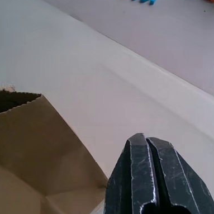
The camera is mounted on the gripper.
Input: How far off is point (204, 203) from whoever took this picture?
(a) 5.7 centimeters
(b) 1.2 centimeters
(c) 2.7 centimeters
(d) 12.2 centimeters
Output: (a) 5.7 centimeters
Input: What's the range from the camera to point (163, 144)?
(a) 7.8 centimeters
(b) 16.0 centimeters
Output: (a) 7.8 centimeters
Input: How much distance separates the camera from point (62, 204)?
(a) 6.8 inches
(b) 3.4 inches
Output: (a) 6.8 inches
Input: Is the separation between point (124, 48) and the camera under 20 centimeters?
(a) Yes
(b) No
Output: (b) No
